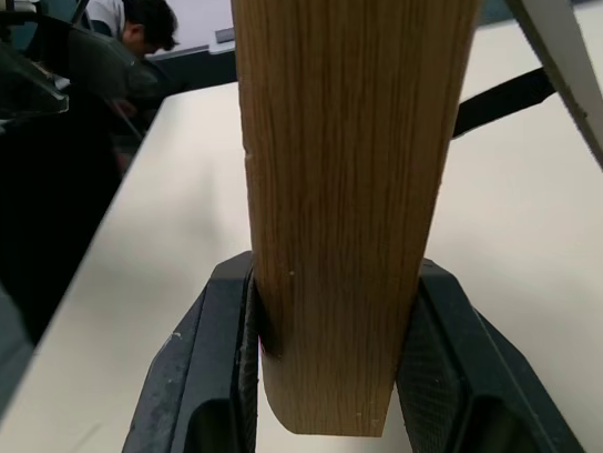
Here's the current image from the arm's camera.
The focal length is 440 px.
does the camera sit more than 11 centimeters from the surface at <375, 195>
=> No
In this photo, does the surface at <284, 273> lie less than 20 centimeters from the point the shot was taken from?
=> Yes
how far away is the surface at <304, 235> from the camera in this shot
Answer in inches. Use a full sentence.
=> The distance between the lens and the surface at <304, 235> is 2.7 inches.
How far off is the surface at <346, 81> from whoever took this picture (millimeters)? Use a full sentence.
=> Seen from the camera, the surface at <346, 81> lies at a depth of 58 millimeters.
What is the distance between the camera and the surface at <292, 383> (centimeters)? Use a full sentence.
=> Seen from the camera, the surface at <292, 383> lies at a depth of 9.1 centimeters.
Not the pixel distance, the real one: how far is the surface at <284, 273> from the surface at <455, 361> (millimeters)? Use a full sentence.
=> Between the surface at <284, 273> and the surface at <455, 361>, the distance is 29 millimeters.
